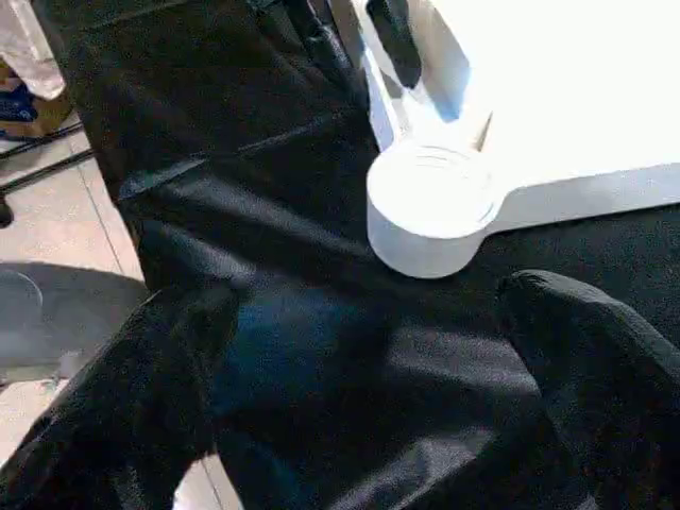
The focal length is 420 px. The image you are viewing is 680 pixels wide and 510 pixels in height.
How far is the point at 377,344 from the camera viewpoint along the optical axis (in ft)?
0.61

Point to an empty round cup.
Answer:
(431, 207)
